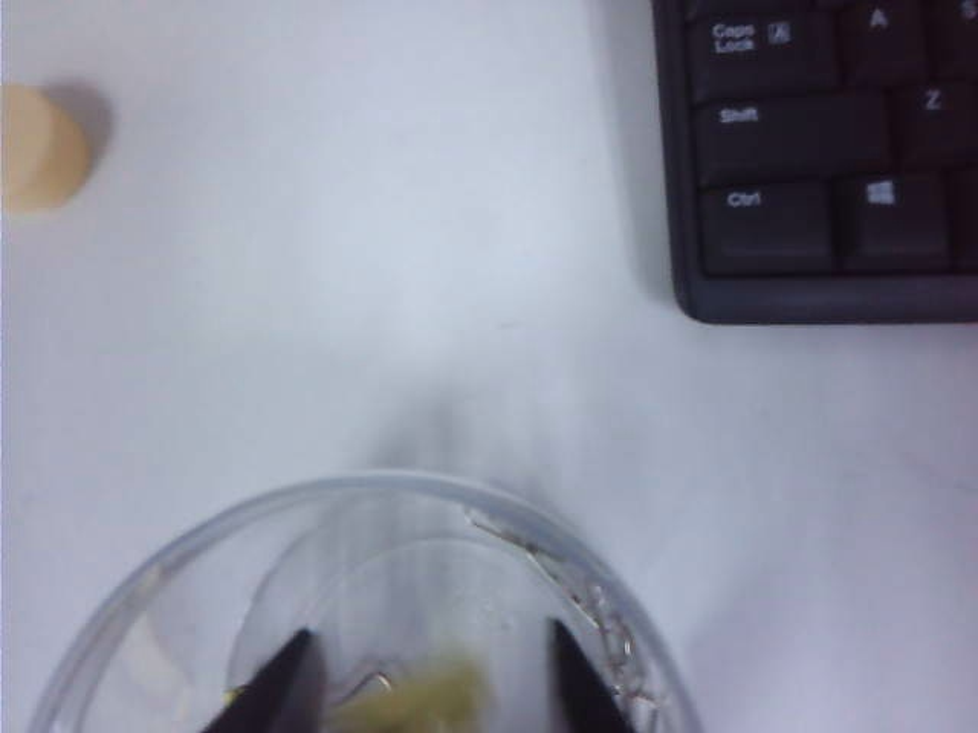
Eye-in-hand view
[request] Test item: indicate whether the box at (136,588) is located left or right of the gripper. Answer in JSON.
[reply] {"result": "left"}
[request] Test item: indicate whether the beige stopper is located left or right of the gripper. Answer in JSON.
[reply] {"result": "left"}
[request] I want to know how far the box is from the camera. In centimetres, please. Round it. Answer in JSON.
[reply] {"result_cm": 17}
[request] Tell me the along-axis distance from the gripper's tips to the yellow clip. In centimetres, please. Round it. Answer in JSON.
[reply] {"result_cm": 3}
[request] up or down in the picture so the gripper points at the beige stopper
Answer in JSON.
[reply] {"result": "up"}
[request] If I'm looking through this camera, how far away is the beige stopper, in centimetres? Round it. Answer in JSON.
[reply] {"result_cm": 18}
